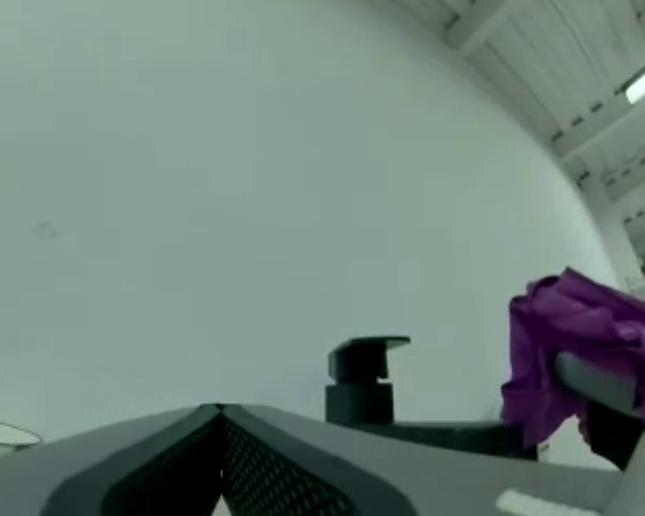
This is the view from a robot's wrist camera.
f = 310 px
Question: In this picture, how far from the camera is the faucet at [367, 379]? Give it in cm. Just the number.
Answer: 23.8

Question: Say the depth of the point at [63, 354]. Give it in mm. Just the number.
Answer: 170

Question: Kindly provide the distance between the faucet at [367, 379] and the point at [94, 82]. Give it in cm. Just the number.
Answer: 41.9

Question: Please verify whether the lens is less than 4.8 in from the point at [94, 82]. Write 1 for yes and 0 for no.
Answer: 0

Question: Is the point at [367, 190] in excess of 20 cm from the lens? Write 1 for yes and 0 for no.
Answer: 1

